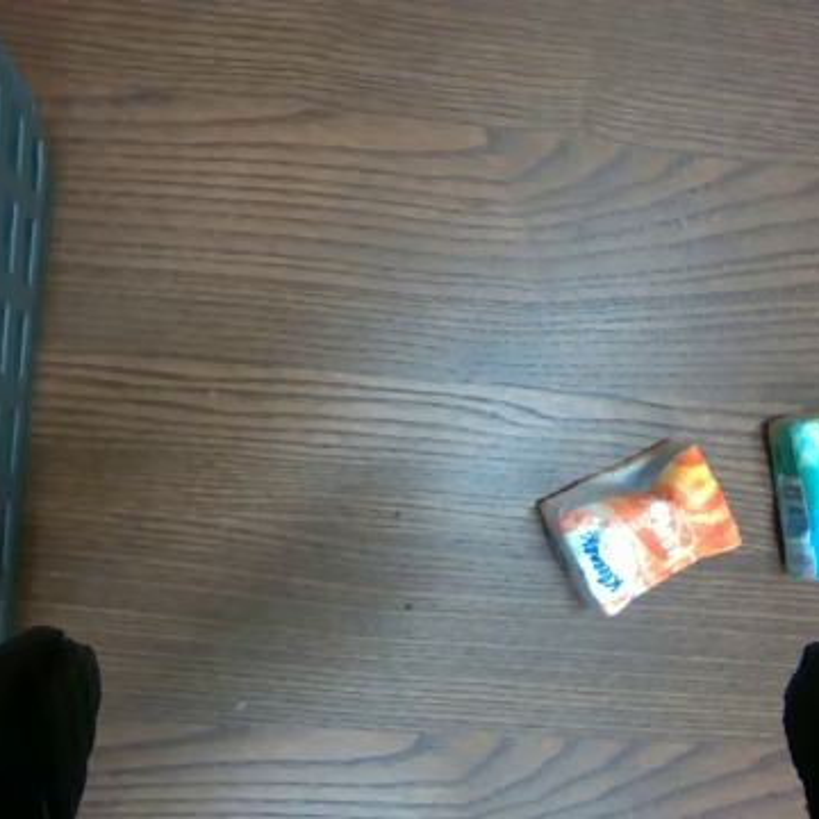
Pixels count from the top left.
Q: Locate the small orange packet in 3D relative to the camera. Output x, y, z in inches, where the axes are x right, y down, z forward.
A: [3.5, 1.8, 12.5]
